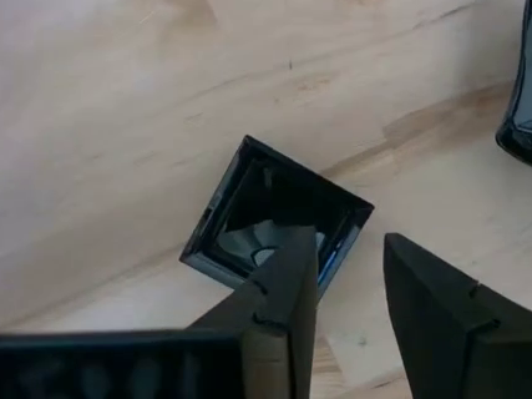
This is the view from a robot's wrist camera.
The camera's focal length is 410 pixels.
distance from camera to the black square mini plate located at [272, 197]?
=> 6.8 in
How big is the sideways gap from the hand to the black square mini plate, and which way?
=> left 1.1 in
